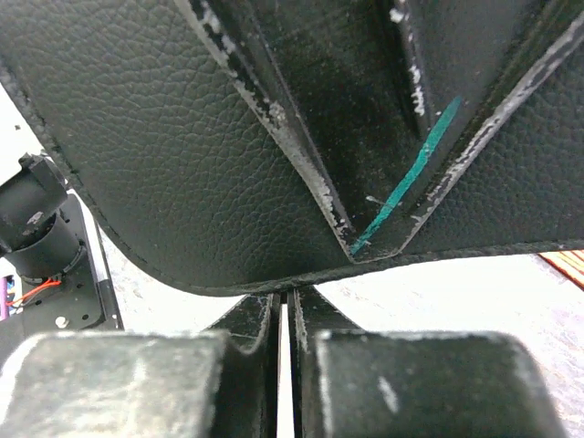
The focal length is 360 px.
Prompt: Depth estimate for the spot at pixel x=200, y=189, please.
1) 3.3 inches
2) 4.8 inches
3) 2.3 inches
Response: 1)

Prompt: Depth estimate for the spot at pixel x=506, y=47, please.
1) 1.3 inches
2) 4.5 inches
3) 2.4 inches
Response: 3)

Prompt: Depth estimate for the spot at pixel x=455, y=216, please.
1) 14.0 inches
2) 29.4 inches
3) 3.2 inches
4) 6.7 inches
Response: 3)

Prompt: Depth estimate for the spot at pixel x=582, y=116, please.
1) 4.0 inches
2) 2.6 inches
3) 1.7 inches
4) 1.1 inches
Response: 2)

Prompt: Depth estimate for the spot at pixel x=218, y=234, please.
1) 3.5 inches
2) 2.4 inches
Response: 1)

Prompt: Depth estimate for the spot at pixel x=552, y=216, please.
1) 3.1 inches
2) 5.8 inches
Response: 1)

